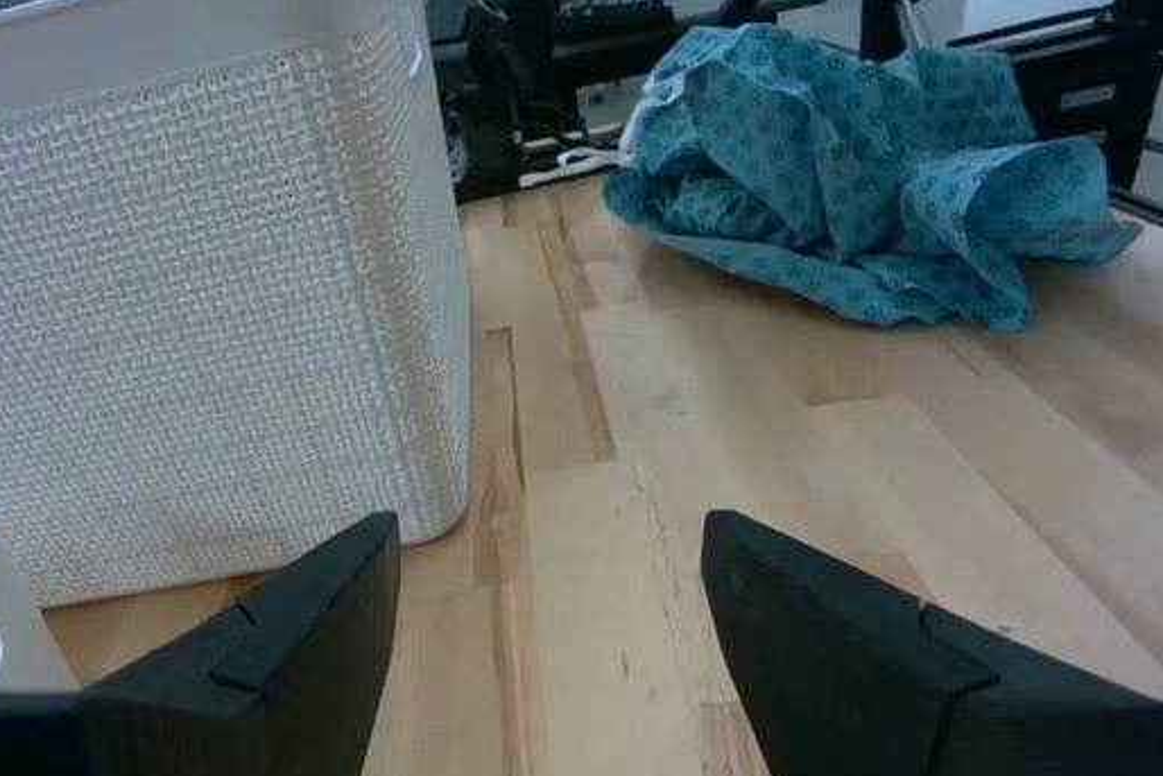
Prompt: Which direction, right or left, would a camera pan that heads away from the big white basket seen at (112,281)?
Response: Right.

Prompt: If the camera pans left, does the big white basket seen at (112,281) leave the frame earlier or later than whatever is at the centre right now?
Response: Later.

